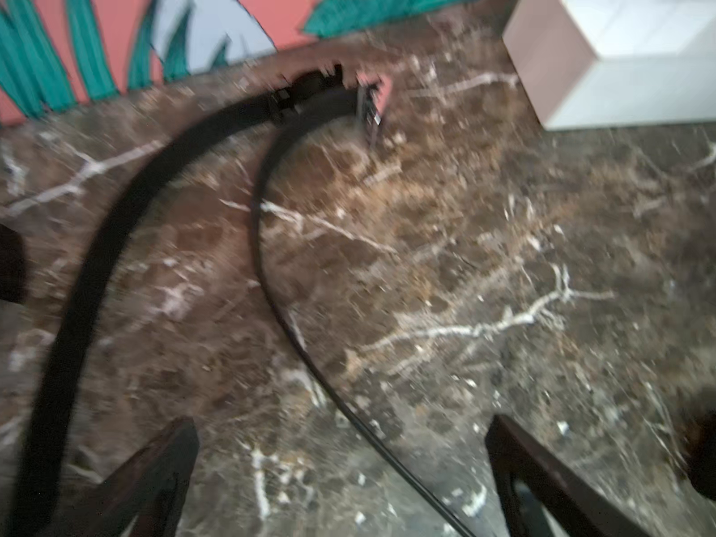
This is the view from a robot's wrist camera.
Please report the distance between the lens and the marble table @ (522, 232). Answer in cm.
29.7 cm from the camera.

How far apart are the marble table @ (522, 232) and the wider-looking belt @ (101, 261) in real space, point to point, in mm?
Around 371 mm.

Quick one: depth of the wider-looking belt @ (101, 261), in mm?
I'd estimate 234 mm.

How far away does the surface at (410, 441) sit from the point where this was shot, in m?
Roughly 0.225 m from the viewpoint.

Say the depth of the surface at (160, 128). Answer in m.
The surface at (160, 128) sits about 0.302 m away.

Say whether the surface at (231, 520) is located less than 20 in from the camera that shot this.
yes

